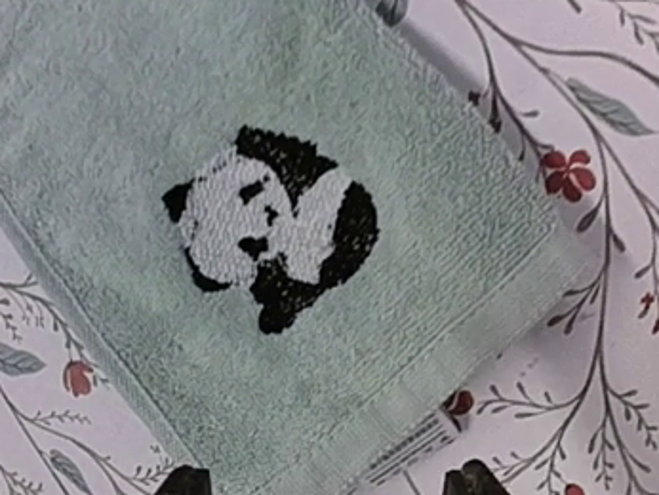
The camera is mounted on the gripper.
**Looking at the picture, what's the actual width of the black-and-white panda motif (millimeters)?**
54 mm

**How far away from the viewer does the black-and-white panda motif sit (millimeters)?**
186 mm

